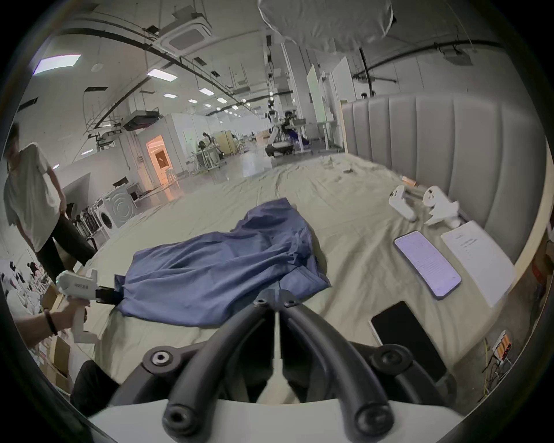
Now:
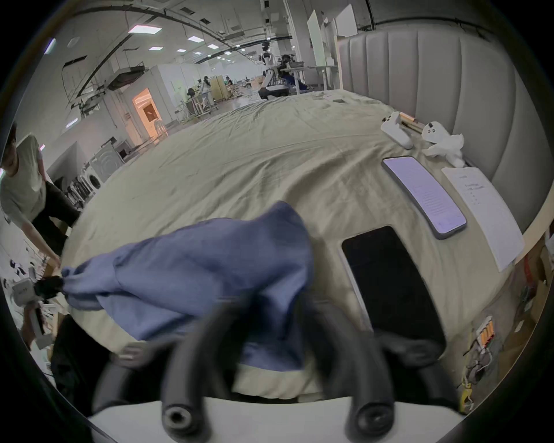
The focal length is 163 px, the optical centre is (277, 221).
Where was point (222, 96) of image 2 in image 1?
[230, 150]
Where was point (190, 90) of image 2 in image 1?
[201, 143]
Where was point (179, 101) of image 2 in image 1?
[190, 152]
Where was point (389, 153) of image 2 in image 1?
[398, 230]
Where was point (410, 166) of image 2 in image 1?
[416, 241]
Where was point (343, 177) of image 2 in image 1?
[367, 262]
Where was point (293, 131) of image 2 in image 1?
[317, 212]
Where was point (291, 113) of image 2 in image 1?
[308, 188]
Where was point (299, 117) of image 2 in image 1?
[318, 194]
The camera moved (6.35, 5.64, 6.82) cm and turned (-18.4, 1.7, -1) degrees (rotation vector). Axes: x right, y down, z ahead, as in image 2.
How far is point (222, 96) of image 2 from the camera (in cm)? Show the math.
Same point in image 1: (230, 150)
Lens distortion: too large to triangulate
Depth ~ 528.6 cm
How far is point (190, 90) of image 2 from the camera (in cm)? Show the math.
Same point in image 1: (201, 143)
Lens distortion: too large to triangulate
Depth ~ 401.4 cm
